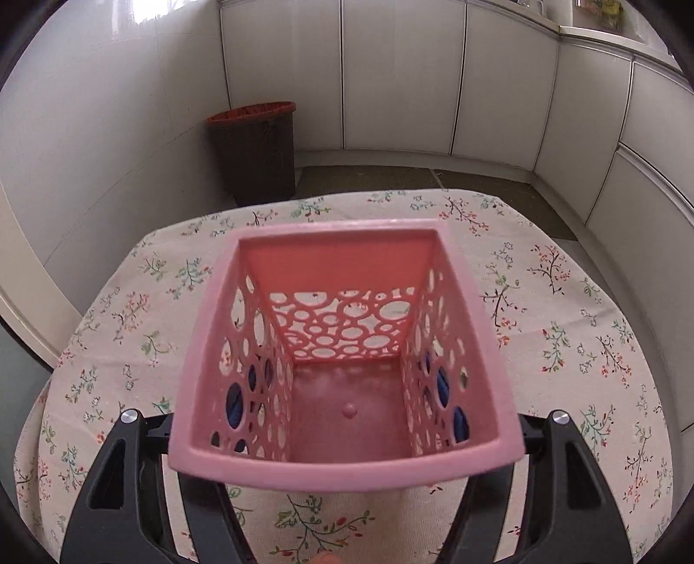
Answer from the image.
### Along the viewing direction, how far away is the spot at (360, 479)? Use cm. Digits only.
4.3

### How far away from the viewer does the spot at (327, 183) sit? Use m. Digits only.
0.865

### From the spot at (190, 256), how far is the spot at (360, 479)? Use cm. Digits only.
26.4

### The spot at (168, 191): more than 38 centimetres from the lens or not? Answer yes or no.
yes

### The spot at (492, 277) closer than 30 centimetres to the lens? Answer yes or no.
yes

